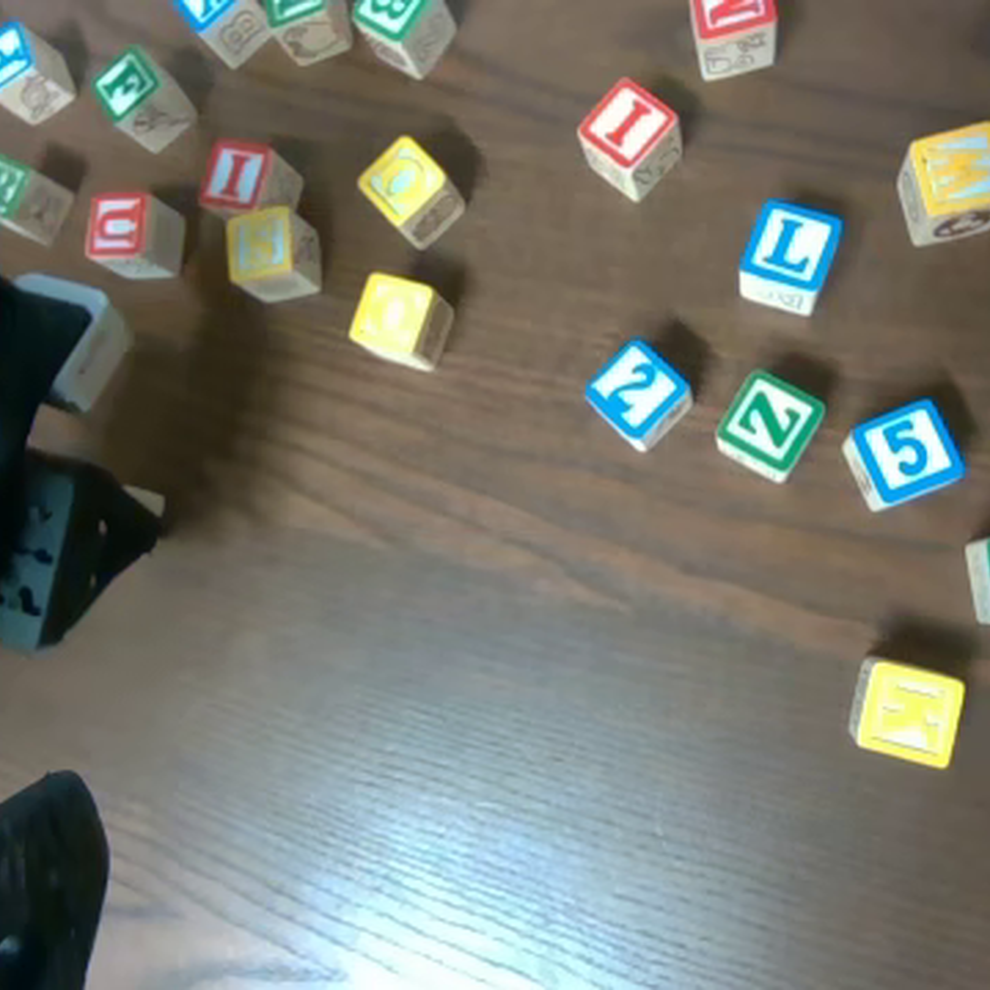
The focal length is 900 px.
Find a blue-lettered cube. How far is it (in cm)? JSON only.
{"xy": [636, 394], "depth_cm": 33.8}
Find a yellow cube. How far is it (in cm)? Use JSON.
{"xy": [906, 697], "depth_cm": 30.4}
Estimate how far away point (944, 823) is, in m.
0.33
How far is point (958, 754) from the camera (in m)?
0.33
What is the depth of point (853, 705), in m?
0.34
